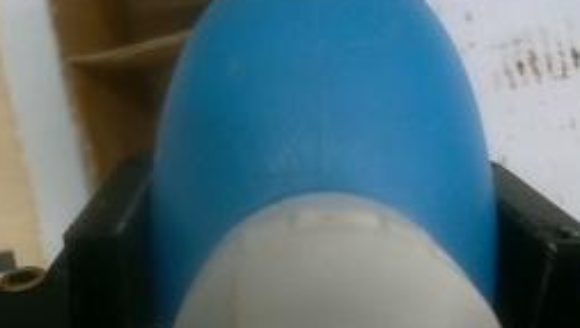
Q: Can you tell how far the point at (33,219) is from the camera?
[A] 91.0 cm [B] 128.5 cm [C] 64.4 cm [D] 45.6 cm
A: D
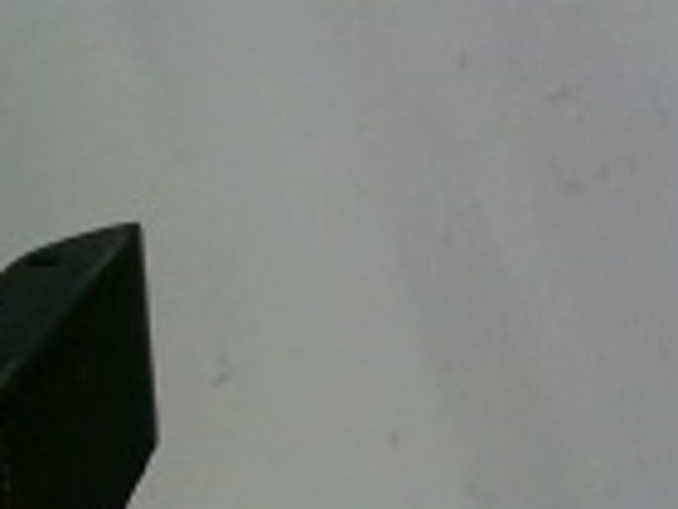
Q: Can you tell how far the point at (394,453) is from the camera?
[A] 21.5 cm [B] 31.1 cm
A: B
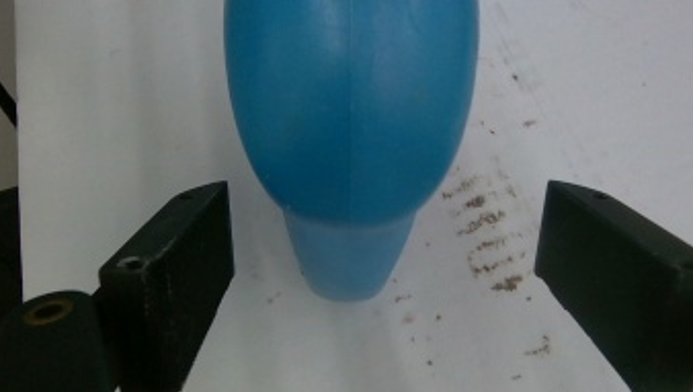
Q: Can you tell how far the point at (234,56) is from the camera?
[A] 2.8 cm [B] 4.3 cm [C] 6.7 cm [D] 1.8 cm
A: C
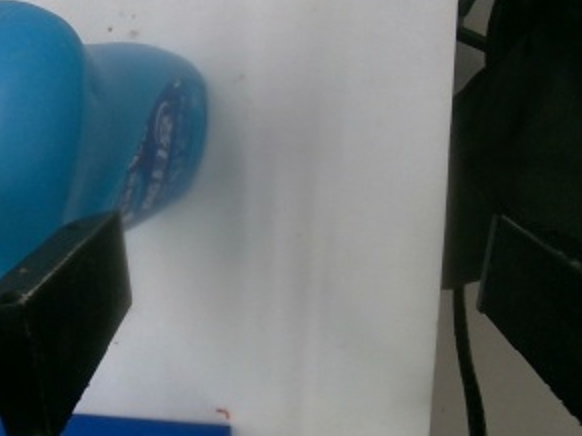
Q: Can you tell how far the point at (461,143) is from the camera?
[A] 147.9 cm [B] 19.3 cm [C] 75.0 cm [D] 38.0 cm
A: D
